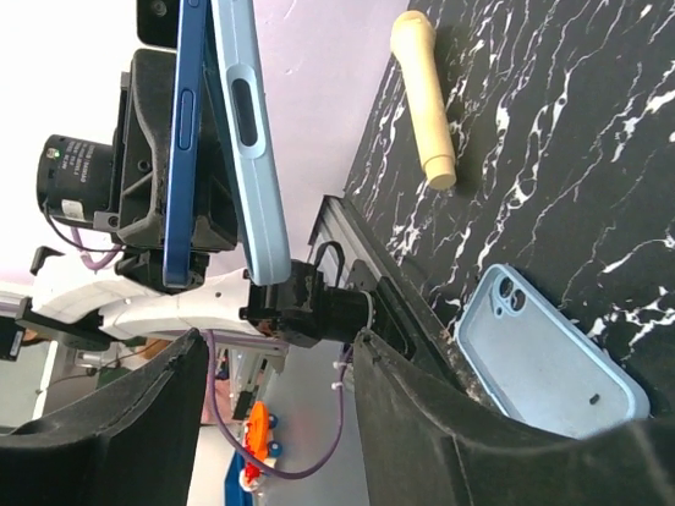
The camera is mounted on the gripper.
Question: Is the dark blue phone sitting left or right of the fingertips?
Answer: left

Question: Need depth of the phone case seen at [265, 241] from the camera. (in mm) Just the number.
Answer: 145

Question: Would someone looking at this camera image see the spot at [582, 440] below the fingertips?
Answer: yes

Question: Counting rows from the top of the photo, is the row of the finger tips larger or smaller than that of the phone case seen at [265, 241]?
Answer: larger

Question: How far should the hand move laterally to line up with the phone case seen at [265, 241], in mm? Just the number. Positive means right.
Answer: -4

